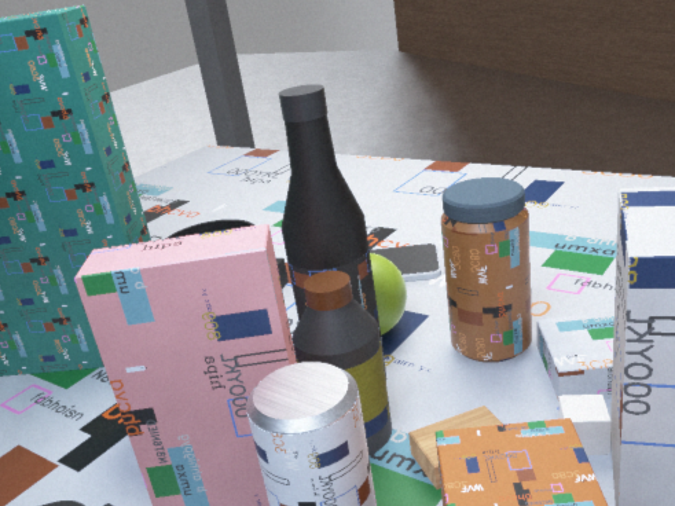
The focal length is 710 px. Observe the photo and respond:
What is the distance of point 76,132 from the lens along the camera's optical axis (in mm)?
545

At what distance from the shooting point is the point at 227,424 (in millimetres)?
386

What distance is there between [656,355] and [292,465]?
17.9 centimetres

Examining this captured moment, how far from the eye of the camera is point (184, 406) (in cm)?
38.0

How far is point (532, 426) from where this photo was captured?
393mm

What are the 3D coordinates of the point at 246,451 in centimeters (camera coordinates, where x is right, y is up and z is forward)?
(-5.1, -11.1, 39.4)

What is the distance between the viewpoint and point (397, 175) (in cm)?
99.7

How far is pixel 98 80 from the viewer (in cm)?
56.5

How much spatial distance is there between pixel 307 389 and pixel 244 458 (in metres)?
0.09

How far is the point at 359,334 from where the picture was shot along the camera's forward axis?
45.1cm

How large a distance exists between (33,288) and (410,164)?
0.58 m

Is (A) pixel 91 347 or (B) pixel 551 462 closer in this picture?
(B) pixel 551 462

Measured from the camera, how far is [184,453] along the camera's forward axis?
15.46 inches

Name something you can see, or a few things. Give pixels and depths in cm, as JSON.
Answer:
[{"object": "jar", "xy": [487, 268], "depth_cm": 51.8}, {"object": "box", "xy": [659, 358], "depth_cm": 33.8}]

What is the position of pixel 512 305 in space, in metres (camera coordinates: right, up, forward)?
(0.131, -0.040, 0.533)

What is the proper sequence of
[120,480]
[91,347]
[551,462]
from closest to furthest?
[551,462]
[120,480]
[91,347]

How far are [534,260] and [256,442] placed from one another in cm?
45.2
